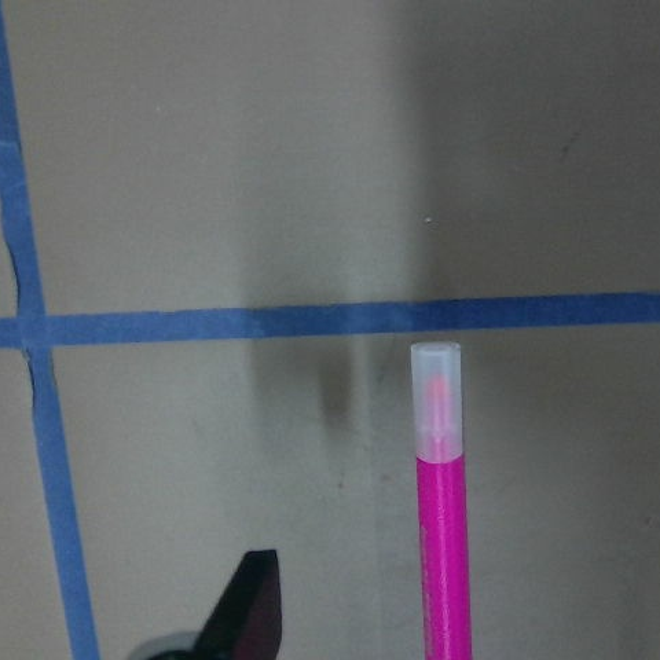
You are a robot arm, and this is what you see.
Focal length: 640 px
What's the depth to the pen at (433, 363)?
19.6 cm.

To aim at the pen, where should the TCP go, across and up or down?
Left by 0.9 cm, up by 4.4 cm.

